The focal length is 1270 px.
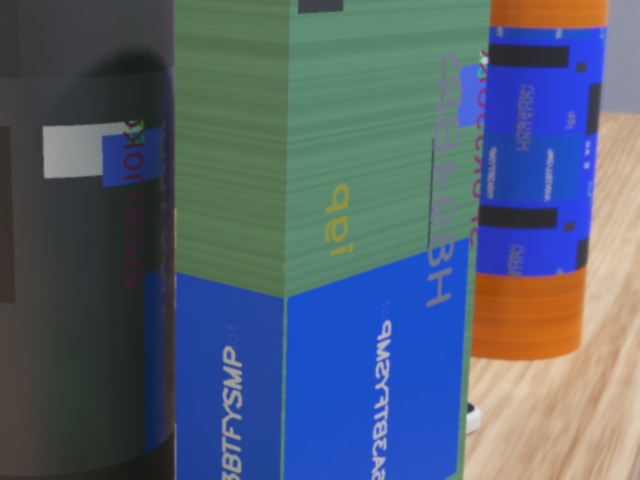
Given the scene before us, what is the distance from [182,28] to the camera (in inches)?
12.67

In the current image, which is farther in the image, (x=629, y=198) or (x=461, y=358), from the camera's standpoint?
(x=629, y=198)

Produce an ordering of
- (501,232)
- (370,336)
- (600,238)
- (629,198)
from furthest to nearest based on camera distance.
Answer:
(629,198) > (600,238) > (501,232) > (370,336)

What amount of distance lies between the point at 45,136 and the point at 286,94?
6.9 cm

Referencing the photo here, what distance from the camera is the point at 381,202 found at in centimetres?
34.5

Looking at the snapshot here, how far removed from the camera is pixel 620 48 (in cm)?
332.7

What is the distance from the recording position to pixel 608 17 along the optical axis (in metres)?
3.314

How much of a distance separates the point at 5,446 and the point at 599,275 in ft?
1.487

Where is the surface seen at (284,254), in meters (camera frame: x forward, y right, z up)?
(0.314, -0.009, -0.004)

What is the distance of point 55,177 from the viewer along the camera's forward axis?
13.14 inches

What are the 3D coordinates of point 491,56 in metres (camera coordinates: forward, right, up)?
(0.551, 0.074, 0.079)

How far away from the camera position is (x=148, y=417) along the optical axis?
0.368 meters

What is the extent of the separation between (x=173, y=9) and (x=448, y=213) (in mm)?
99

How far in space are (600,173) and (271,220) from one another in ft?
2.512

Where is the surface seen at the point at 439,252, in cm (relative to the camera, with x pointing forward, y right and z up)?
(37.3, 3.5, -0.4)

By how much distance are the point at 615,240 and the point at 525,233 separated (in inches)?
10.50

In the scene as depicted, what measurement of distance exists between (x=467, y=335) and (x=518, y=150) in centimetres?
18.0

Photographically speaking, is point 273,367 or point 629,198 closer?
point 273,367

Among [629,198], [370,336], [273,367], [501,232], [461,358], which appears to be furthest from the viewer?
[629,198]

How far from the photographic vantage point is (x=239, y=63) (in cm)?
31.2

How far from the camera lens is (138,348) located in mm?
359

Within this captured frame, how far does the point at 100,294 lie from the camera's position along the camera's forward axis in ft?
1.137

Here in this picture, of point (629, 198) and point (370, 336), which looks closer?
point (370, 336)
